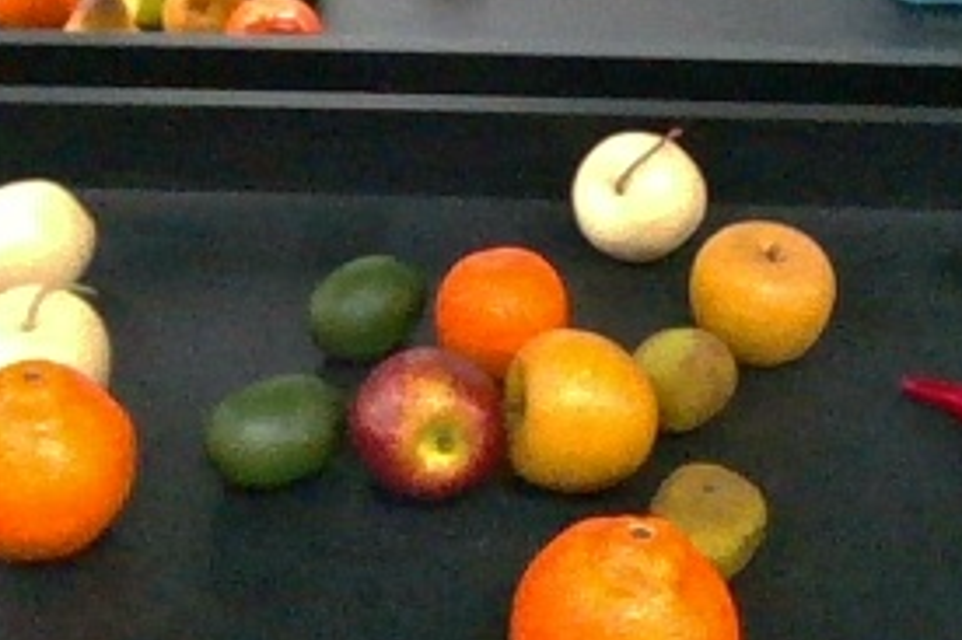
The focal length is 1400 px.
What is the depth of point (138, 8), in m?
1.190
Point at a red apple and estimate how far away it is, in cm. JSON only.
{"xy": [425, 410], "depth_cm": 69.5}
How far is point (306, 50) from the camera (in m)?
1.046
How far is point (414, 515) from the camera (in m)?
0.710
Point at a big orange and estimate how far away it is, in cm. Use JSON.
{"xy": [627, 617], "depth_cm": 56.3}
